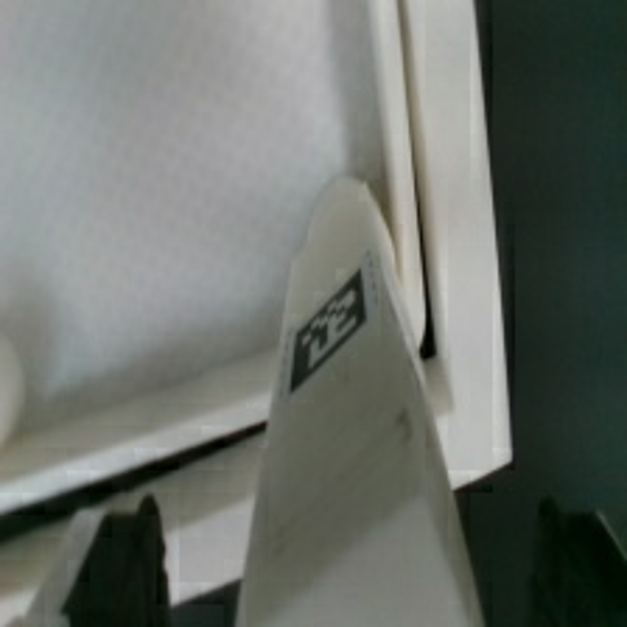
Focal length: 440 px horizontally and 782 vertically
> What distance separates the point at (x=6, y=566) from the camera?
The depth is 19.4cm.
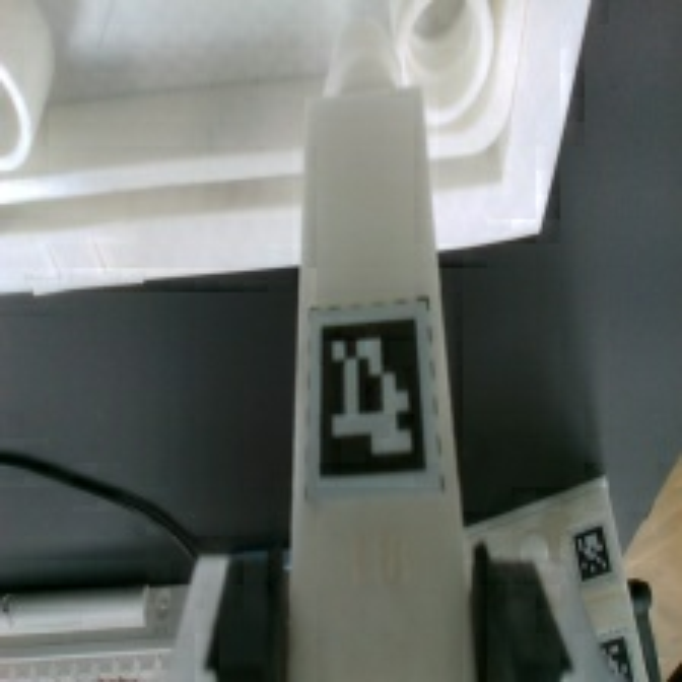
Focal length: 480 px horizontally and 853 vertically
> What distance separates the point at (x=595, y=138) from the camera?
The depth is 22.2cm.
